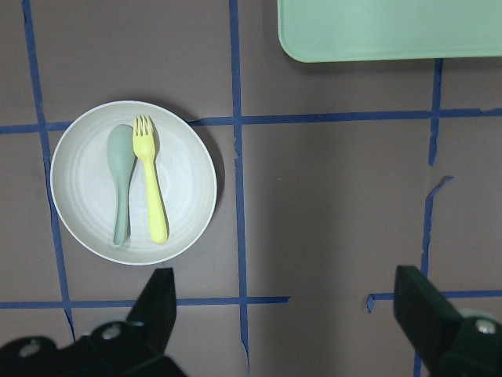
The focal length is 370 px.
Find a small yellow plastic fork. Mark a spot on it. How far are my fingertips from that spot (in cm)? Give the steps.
Where the fingertips would meet: pixel (283, 276), depth ≈ 15.9 cm
Small yellow plastic fork: pixel (143, 144), depth ≈ 43.9 cm
Forward = object depth - fingertip depth = 43.9 - 15.9 = 28.0 cm
Right of the fingertips ≈ -14.7 cm
Down from the fingertips ≈ -8.9 cm
Total distance = √(forward² + right² + down²) = √(28.0² + (-14.7)² + (-8.9)²) = 32.9 cm
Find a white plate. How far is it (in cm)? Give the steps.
Position in the image: (82, 188)
Edges: (50, 183), (216, 183)
Span in pixels = 216 - 50 = 166 px
Physical span ≈ 20.0 cm
Depth = focal length · physical span / span in pixels = 370 · 20.0 / 166 = 44.6 cm
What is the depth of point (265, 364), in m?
0.514
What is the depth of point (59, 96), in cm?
44.7
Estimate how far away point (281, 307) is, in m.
0.498
